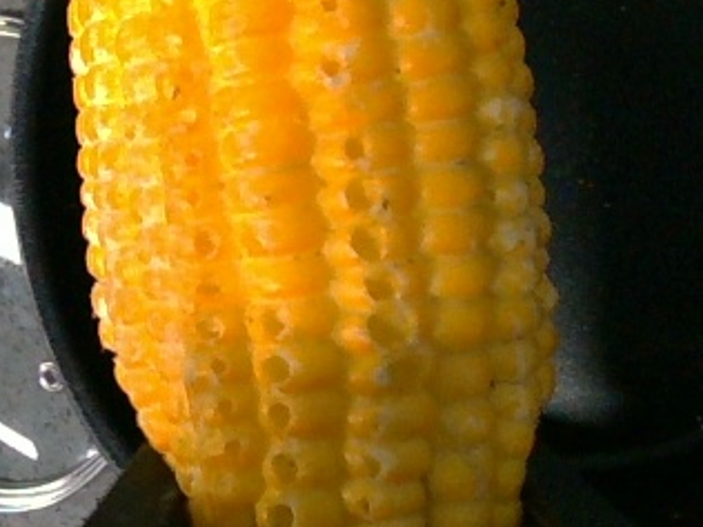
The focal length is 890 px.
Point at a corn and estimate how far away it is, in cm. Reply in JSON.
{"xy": [317, 227], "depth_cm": 7.8}
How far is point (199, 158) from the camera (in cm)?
8.1
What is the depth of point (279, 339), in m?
0.078
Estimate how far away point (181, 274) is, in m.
0.081
